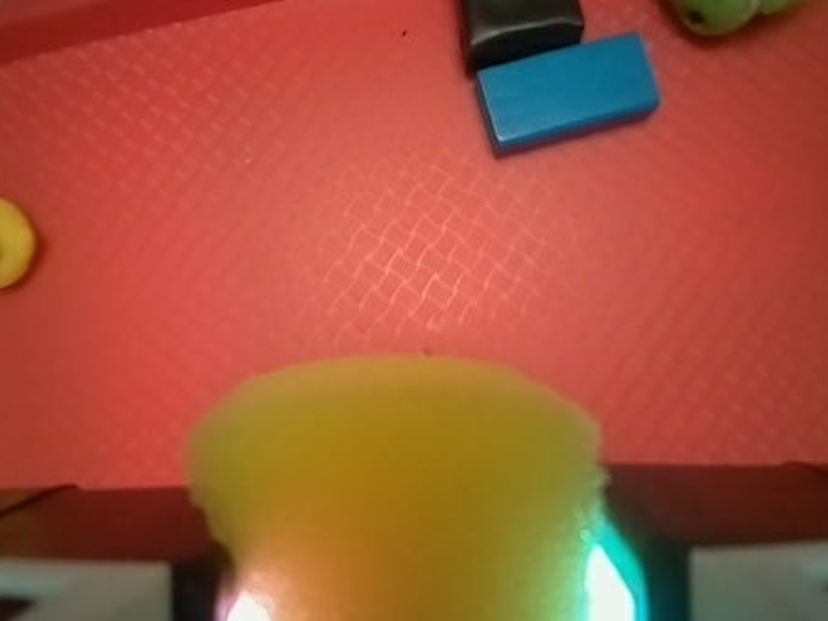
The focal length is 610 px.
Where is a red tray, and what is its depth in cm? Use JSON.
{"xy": [233, 133], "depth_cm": 23.6}
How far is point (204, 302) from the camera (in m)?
0.234
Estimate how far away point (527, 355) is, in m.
0.228
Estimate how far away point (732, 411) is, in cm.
22.4
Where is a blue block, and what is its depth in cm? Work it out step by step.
Pixel: (562, 93)
Endpoints: (484, 114), (652, 70)
Size in the image = sqrt((652 - 484)**2 + (114 - 70)**2) = 174 px
Real size ~ 6.3 cm
Distance from the camera = focal length * real size / size in the image = 610 * 6.3 / 174 = 22.1 cm
